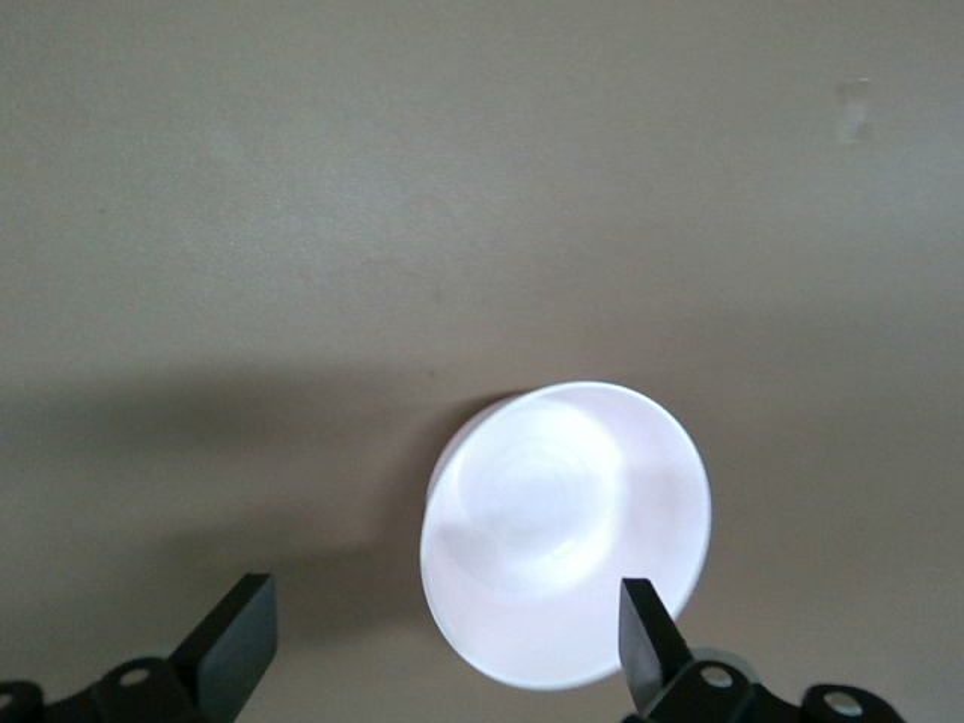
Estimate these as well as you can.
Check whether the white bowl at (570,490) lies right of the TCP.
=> Yes
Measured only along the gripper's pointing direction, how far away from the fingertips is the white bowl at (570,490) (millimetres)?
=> 102 millimetres
